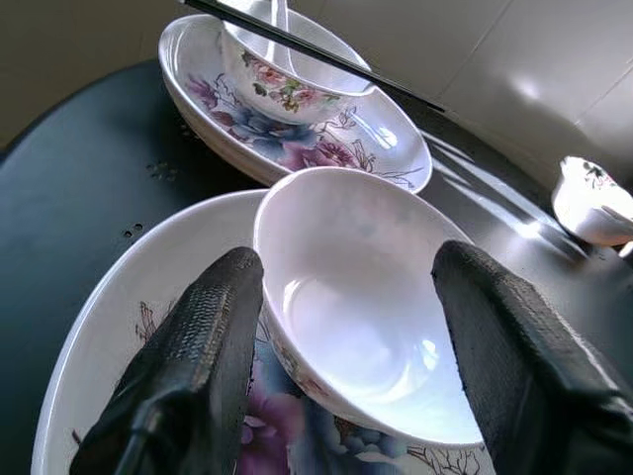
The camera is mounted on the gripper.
how far the spot at column 429, row 445 from the spot at column 233, row 150
Use meters.
0.178 m
how far the spot at column 382, row 155 from the spot at column 394, row 164
Use meters.
0.015 m
how far the spot at column 345, row 265 from the spot at column 373, row 395
Use meters.
0.067 m
Let me know the depth of the spot at column 345, row 265. Use meters.
0.214 m
Of the two, the spot at column 233, row 150 and the spot at column 382, row 155, which is closest to the camera?
the spot at column 233, row 150
